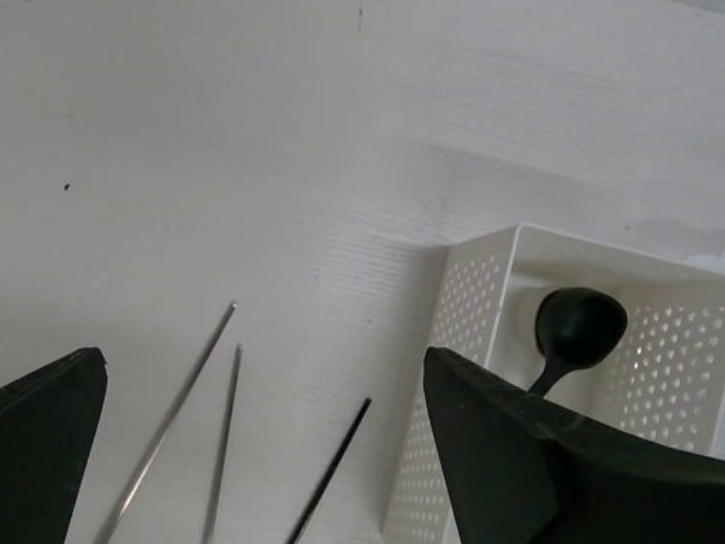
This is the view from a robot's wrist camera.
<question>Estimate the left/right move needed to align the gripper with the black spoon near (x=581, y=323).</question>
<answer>right: 17.8 centimeters</answer>
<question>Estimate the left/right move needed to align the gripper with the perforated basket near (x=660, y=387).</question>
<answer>right: 21.8 centimeters</answer>
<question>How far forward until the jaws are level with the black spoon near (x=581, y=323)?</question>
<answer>10.5 centimeters</answer>
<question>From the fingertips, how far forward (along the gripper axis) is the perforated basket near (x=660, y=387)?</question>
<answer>7.2 centimeters</answer>
